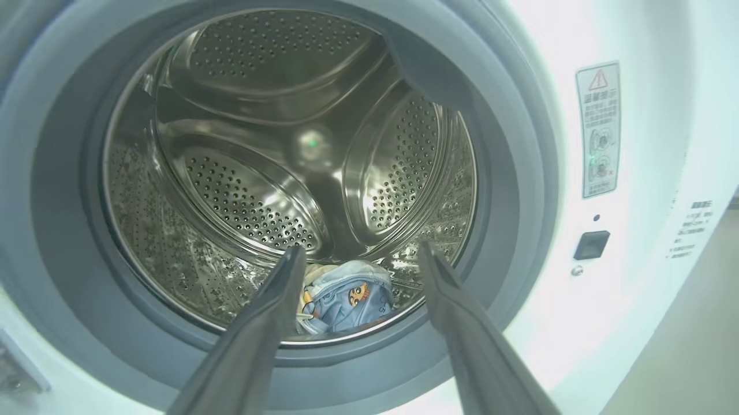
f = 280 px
The spot at 516,110 lies at roughly 14.3 cm from the camera.
Measured point to point, the spot at 216,83 and the spot at 174,366 are 35.5 cm apart.
The distance from the camera to the spot at 110,218 is 20.8 cm.
The camera sees the spot at 174,366 at a depth of 21.6 cm.
Out of the spot at 216,83 and the spot at 609,205, closest to the camera is the spot at 609,205.
Seen from the camera, the spot at 359,184 lies at a depth of 50.8 cm.
The 3D distance between the spot at 80,188 and the spot at 516,110 comes to 25.7 cm.
